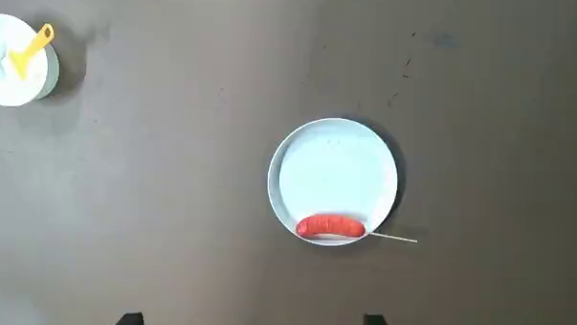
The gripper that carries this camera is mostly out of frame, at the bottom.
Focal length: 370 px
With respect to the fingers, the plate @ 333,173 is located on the right.
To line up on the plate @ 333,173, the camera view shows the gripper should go up.
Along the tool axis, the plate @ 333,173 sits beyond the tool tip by thirty-nine centimetres.
